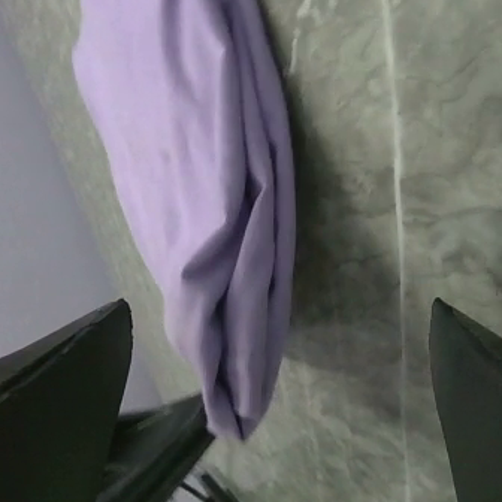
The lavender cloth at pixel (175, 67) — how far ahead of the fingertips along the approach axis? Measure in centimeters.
around 10.6 centimeters
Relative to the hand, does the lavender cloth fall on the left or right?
left
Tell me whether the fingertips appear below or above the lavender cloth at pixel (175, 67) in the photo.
below
